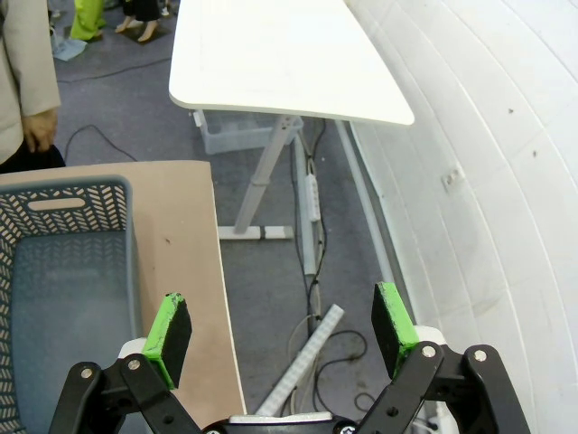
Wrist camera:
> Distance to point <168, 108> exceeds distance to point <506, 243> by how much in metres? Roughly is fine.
0.7 m.
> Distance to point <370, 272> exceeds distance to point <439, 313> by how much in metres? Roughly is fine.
0.3 m.
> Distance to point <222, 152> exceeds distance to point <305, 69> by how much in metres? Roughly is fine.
0.9 m.
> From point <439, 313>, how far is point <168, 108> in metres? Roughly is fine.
Around 1.7 m.
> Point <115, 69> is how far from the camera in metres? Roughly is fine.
Point <115, 69> sits about 1.7 m away.
